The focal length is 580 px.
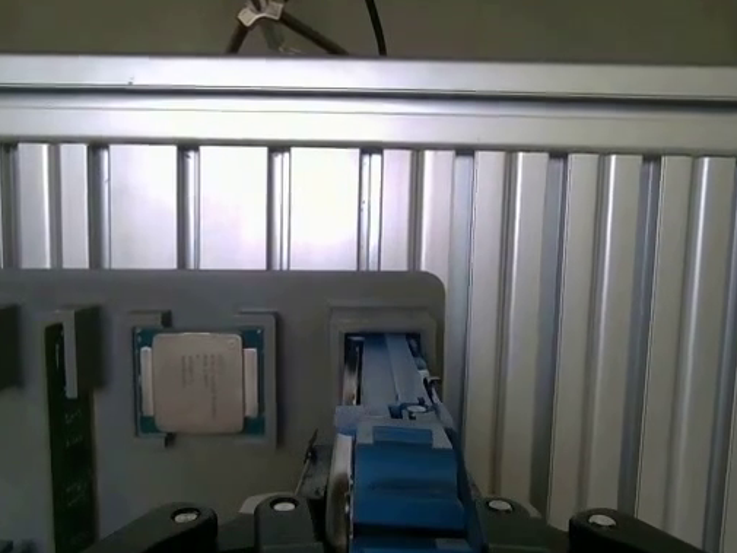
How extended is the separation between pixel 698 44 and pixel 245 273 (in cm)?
110.4

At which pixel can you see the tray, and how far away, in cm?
(291, 295), 24.5 cm

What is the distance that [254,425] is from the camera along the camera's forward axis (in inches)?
9.40

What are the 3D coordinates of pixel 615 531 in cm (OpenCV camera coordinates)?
(4.6, 4.8, 10.8)

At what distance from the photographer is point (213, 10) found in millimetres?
1037

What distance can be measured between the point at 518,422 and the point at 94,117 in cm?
23.0

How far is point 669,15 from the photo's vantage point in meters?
1.054

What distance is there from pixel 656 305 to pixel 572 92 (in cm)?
10.1

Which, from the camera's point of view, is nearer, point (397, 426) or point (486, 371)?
point (397, 426)

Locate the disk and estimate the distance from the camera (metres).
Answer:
(402, 499), 0.109 metres

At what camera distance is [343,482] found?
0.122 m

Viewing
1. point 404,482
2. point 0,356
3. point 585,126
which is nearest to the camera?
point 404,482

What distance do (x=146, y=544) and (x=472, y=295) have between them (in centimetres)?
18.7

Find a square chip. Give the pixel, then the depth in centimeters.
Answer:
(197, 380), 23.1 centimeters

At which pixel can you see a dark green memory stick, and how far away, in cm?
[70,439], 22.7 cm

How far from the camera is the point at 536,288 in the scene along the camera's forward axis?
260 millimetres

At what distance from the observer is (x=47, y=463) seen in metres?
0.215

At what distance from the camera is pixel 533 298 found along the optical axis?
0.260 m

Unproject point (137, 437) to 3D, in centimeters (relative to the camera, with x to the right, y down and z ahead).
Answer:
(-9.8, 6.8, 23.9)

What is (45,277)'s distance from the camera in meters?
0.238

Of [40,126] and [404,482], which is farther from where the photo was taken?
[40,126]
